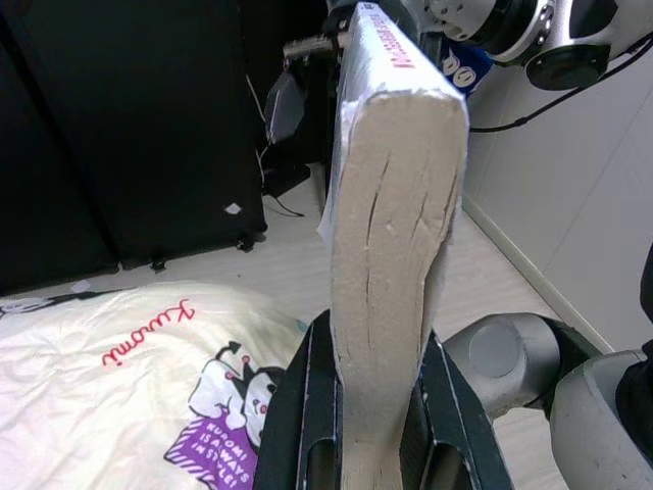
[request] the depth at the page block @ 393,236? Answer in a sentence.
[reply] From the look of it, the page block @ 393,236 is 6.1cm from the camera.
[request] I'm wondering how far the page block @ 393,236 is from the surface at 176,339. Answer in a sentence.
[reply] The real-world distance between the surface at 176,339 and the page block @ 393,236 is approximately 58.1cm.
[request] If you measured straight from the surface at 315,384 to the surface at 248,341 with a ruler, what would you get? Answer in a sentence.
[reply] Going straight from the surface at 315,384 to the surface at 248,341 covers 55.8cm.
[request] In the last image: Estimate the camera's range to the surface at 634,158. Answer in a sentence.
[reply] Relative to the camera, the surface at 634,158 sits at a depth of 94.0cm.
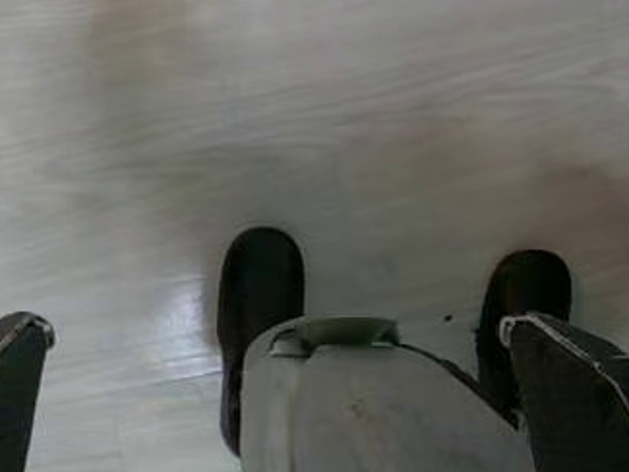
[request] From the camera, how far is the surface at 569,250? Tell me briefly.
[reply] The surface at 569,250 sits 70.6cm from the camera.
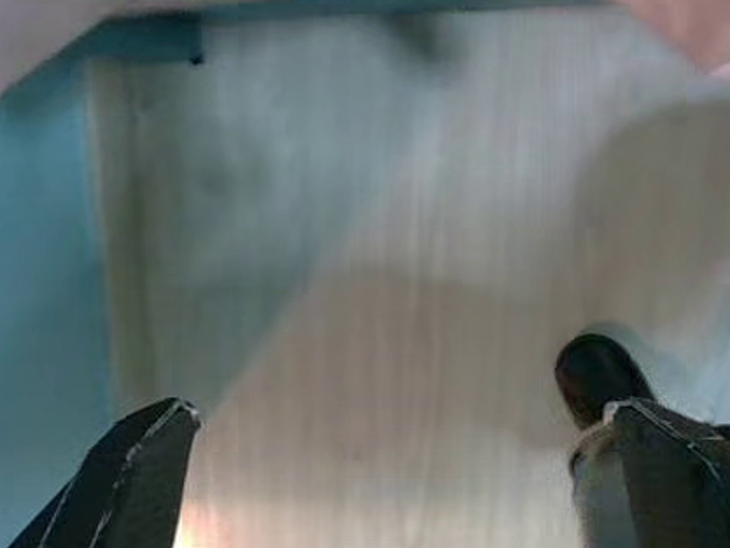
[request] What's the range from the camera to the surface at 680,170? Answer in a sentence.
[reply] Seen from the camera, the surface at 680,170 lies at a depth of 60.1cm.
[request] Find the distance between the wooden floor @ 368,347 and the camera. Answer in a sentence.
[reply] Along the camera's viewing axis, the wooden floor @ 368,347 is 67.4cm out.
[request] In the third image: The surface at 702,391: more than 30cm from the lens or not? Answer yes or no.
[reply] yes
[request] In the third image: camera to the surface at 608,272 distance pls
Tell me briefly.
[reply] The scene depth at the surface at 608,272 is 62.5cm.
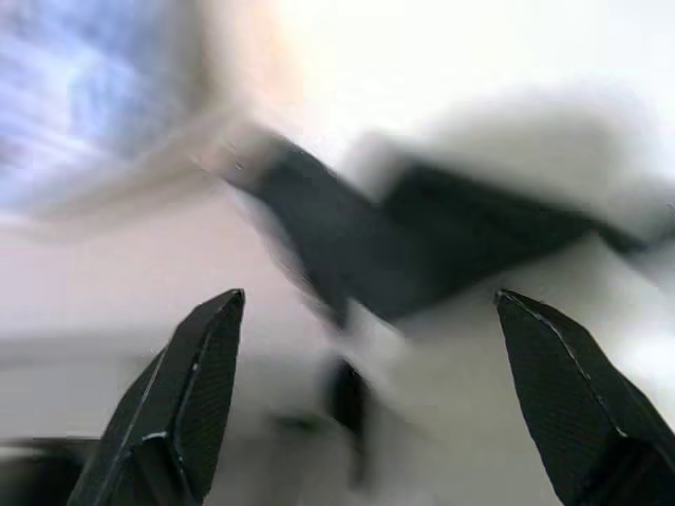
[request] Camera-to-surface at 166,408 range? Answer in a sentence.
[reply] Looking through the camera, the surface at 166,408 is about 6.9cm away.
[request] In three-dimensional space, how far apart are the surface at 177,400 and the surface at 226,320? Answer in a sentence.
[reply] The vector from the surface at 177,400 to the surface at 226,320 has a length of 2.7cm.
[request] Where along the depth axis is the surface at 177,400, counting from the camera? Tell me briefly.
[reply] The surface at 177,400 sits 7.0cm from the camera.
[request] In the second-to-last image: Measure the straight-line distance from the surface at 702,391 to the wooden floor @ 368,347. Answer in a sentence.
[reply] A string stretched from the surface at 702,391 to the wooden floor @ 368,347 would measure 30.2cm.
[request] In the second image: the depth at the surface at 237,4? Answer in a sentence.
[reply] The estimated depth of the surface at 237,4 from the camera is 64.5cm.
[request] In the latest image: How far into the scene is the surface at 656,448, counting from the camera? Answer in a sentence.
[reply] In camera coordinates, the surface at 656,448 has a depth of 6.5cm.
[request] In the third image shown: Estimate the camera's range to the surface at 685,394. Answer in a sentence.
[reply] Along the camera's viewing axis, the surface at 685,394 is 63.7cm out.
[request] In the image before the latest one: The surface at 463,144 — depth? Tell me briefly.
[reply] The camera is separated from the surface at 463,144 by 62.5cm.
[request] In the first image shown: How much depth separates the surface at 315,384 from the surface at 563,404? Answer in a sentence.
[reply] The range offset of the surface at 563,404 beyond the surface at 315,384 is 23.1cm.
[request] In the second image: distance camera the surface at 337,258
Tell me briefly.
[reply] The scene depth at the surface at 337,258 is 68.1cm.
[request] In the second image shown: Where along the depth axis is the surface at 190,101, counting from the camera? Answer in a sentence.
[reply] The range from the camera to the surface at 190,101 is 65.2cm.
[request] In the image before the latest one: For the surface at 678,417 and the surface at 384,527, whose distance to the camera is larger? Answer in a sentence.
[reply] From the camera's viewpoint, the farther of the surface at 678,417 and the surface at 384,527 is the surface at 384,527.
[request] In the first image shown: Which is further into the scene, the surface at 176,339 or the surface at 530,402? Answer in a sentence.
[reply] Of the pair the surface at 176,339 and the surface at 530,402, the one farther out is the surface at 176,339.
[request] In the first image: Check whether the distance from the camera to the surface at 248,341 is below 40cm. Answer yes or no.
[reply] no
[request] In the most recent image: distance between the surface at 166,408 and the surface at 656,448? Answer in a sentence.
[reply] Going straight from the surface at 166,408 to the surface at 656,448 covers 7.7cm.
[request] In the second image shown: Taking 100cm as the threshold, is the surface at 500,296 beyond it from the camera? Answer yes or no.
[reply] no
